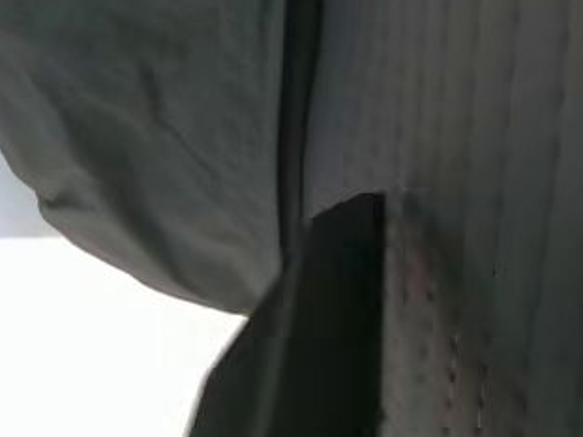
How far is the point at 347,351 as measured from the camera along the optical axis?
0.230ft

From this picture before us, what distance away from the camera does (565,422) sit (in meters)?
0.067

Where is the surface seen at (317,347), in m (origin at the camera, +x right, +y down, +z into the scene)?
(0.003, 0.012, 0.068)

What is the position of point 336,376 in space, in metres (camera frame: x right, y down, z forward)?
(0.004, 0.014, 0.068)

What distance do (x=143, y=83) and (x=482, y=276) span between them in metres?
0.127

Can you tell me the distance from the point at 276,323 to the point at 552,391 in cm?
2.7

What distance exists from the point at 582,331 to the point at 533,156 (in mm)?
16

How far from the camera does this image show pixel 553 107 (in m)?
0.063

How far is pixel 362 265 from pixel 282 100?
0.256 feet

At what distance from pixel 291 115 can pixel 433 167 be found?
0.067m

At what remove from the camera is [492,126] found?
2.89 inches

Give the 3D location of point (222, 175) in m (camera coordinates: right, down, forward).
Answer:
(-0.016, -0.010, 0.179)

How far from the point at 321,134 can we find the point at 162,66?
54 mm

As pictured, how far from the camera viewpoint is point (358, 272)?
0.076 metres

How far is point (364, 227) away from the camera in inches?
3.27

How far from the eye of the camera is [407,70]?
3.78 inches

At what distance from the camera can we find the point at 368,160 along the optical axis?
0.113m

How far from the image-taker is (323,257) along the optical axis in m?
0.076
